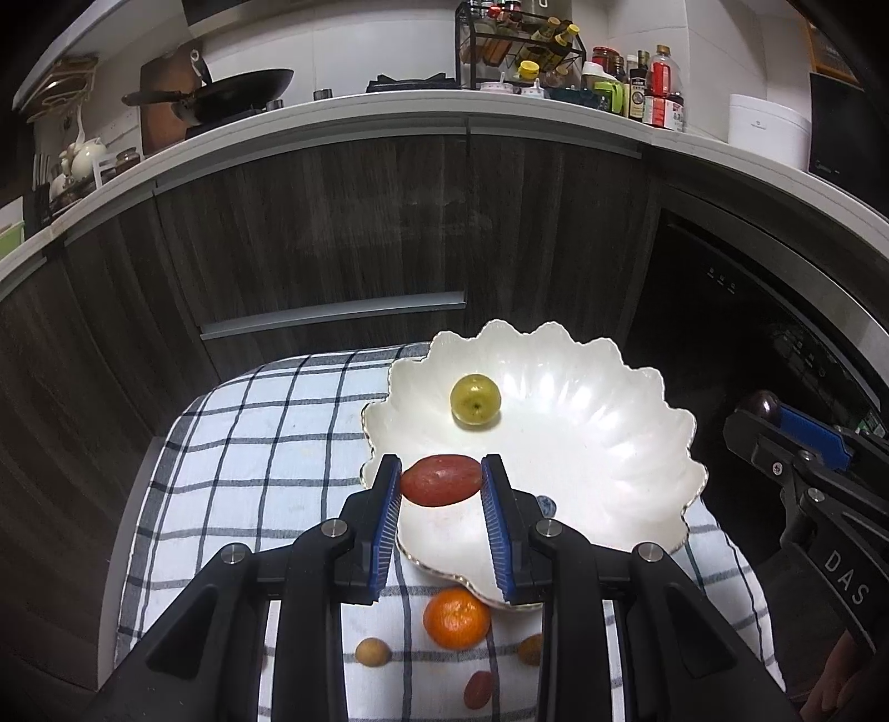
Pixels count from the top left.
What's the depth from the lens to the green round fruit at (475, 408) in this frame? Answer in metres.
The depth is 0.311 m.
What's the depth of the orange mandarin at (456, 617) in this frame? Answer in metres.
The depth is 0.177 m.
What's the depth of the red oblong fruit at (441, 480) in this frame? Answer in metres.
The depth is 0.112 m.
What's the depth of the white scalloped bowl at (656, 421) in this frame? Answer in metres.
The depth is 0.275 m.
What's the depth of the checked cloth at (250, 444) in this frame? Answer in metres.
The depth is 0.319 m.
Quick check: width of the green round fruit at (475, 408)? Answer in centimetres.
4.8 cm, roughly.
